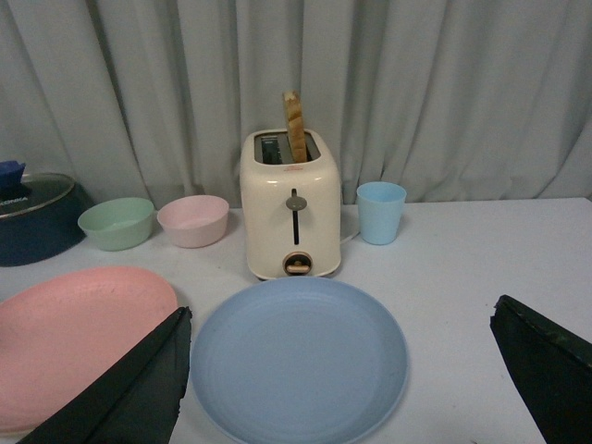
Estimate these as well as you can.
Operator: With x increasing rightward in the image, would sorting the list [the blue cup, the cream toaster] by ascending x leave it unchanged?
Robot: no
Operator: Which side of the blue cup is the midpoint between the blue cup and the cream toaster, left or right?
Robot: left
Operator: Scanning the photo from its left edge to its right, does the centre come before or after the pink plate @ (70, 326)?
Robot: after
